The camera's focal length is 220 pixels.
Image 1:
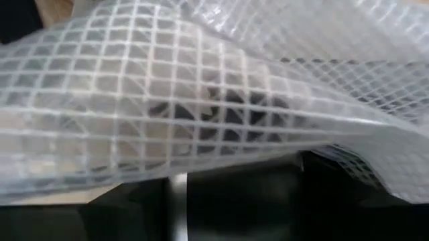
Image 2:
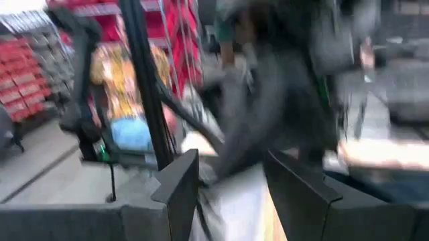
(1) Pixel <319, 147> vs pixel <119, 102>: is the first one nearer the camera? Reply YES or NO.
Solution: YES.
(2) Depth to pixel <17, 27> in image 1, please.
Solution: About 86 mm.
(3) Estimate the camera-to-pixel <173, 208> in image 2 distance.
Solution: About 60 mm.
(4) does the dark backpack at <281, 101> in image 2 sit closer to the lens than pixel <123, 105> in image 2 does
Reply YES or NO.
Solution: YES.
